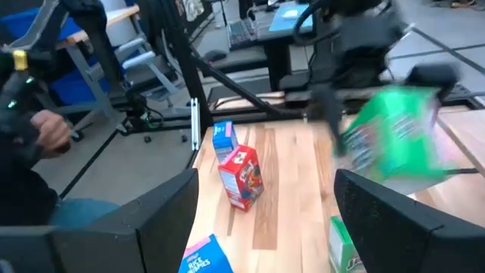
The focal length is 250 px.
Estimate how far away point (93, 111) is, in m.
3.061
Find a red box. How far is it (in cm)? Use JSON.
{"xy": [239, 170], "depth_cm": 45.5}
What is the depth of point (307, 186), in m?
0.541
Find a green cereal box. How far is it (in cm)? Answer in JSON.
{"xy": [392, 155], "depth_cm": 17.0}
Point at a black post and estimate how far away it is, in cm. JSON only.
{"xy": [176, 29], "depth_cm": 59.9}
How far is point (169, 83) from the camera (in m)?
2.041
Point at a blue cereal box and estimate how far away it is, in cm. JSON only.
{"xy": [204, 260], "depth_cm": 32.2}
